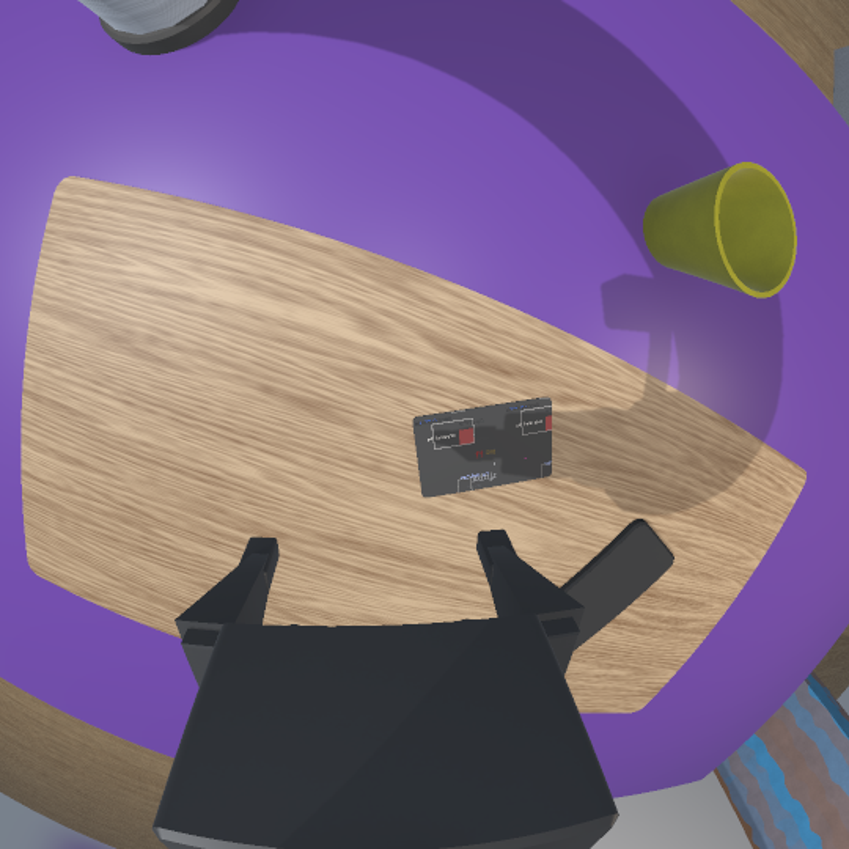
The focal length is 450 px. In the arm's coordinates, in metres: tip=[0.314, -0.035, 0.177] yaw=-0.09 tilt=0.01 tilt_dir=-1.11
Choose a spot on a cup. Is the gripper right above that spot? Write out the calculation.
Cup: pixel (742, 225)
Spot straight below the gripper: (372, 413)
Offset right in the picture ≈ 0.220 m
Offset up in the picture ≈ 0.122 m
Picture right, in the arm's axes = (cos(yaw), sin(yaw)) = (cos(-0.09), sin(-0.09)) = (0.996, -0.090)
Picture up, in the arm's axes = (-sin(yaw), cos(yaw)) = (0.090, 0.996)
Move = offset right · picture right + offset up · picture up = 0.220 · (0.996, -0.090) + 0.122 · (0.090, 0.996) = (0.230, 0.102) m
New position = tip + move = (0.314, -0.035) + (0.230, 0.102) = (0.544, 0.067) m
Distance to move = √(0.230² + 0.102²) = 0.252 m
Lined up (within 0.02 m)? 0.252 ≥ 0.02, so no
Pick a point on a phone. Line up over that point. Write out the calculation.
Phone: pixel (618, 576)
Spot straight below the gripper: (372, 413)
Offset right in the picture ≈ 0.185 m
Offset up in the picture ≈ -0.134 m
Picture right, in the arm's axes = (cos(yaw), sin(yaw)) = (cos(-0.09), sin(-0.09)) = (0.996, -0.090)
Picture up, in the arm's axes = (-sin(yaw), cos(yaw)) = (0.090, 0.996)
Move = offset right · picture right + offset up · picture up = 0.185 · (0.996, -0.090) + (-0.134) · (0.090, 0.996) = (0.172, -0.150) m
New position = tip + move = (0.314, -0.035) + (0.172, -0.150) = (0.486, -0.185) m
Distance to move = √(0.172² + (-0.150)²) = 0.228 m
Lined up before the move (within 0.02 m)? 0.228 ≥ 0.02, so no
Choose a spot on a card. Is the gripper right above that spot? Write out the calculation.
Card: pixel (483, 447)
Spot straight below the gripper: (372, 413)
Offset right in the picture ≈ 0.066 m
Offset up in the picture ≈ -0.023 m
Picture right, in the arm's axes = (cos(yaw), sin(yaw)) = (cos(-0.09), sin(-0.09)) = (0.996, -0.090)
Picture up, in the arm's axes = (-sin(yaw), cos(yaw)) = (0.090, 0.996)
Move = offset right · picture right + offset up · picture up = 0.066 · (0.996, -0.090) + (-0.023) · (0.090, 0.996) = (0.064, -0.029) m
New position = tip + move = (0.314, -0.035) + (0.064, -0.029) = (0.378, -0.064) m
Distance to move = √(0.064² + (-0.029)²) = 0.070 m
Lined up (within 0.02 m)? 0.070 ≥ 0.02, so no
